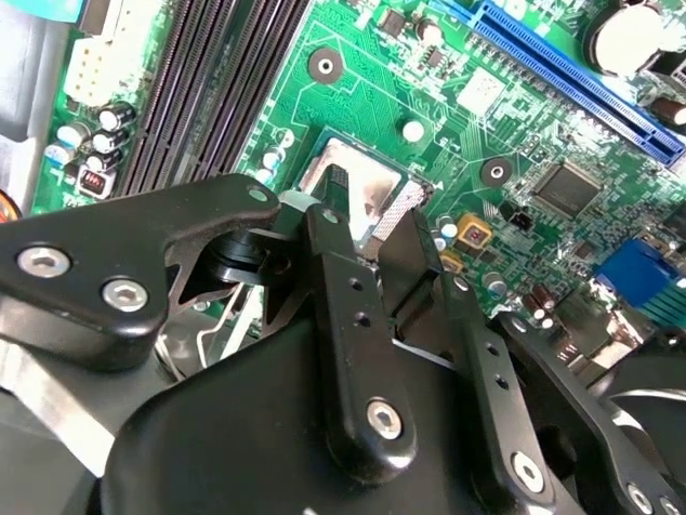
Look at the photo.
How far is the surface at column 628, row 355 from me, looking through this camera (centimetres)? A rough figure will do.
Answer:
14 centimetres
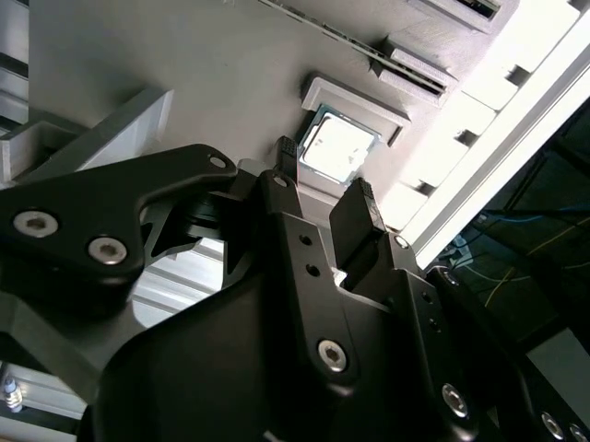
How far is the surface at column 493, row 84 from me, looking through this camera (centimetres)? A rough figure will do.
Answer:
20 centimetres
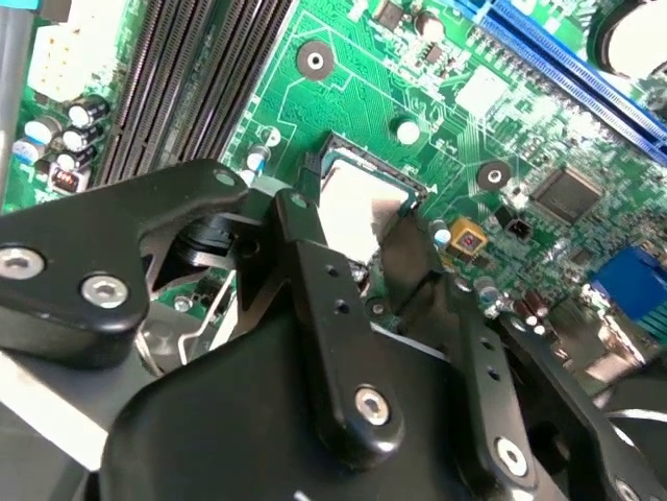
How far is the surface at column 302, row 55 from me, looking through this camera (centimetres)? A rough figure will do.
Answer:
13 centimetres
